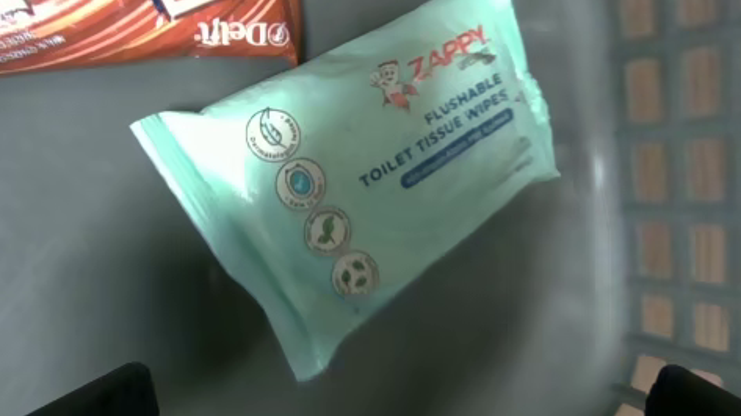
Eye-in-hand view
remaining TCP advance to the orange foil snack packet? Answer in mm. Answer: 46
Is the orange foil snack packet located on the left relative to the gripper in this image? Answer: Yep
